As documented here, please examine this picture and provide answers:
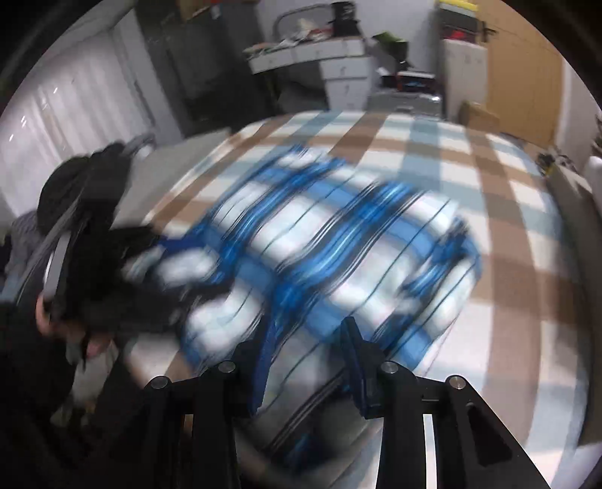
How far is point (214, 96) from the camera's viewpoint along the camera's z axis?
5.569ft

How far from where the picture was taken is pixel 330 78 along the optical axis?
1309 millimetres

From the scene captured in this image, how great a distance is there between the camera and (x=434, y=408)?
65 mm

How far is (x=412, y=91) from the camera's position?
1015 mm

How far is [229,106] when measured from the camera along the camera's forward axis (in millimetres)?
1757

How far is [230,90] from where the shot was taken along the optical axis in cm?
160.3

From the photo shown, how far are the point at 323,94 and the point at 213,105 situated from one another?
1.106 m

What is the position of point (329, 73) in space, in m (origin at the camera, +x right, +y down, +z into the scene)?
(0.165, -1.319, 1.282)

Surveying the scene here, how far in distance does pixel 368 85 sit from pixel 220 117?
57.43 inches

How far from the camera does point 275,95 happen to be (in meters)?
1.671

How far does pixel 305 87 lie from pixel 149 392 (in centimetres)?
206.2

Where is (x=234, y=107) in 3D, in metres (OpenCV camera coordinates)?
(-0.660, -1.386, 1.744)

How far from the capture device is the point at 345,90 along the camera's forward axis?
4.427 ft

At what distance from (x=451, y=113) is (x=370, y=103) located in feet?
1.832

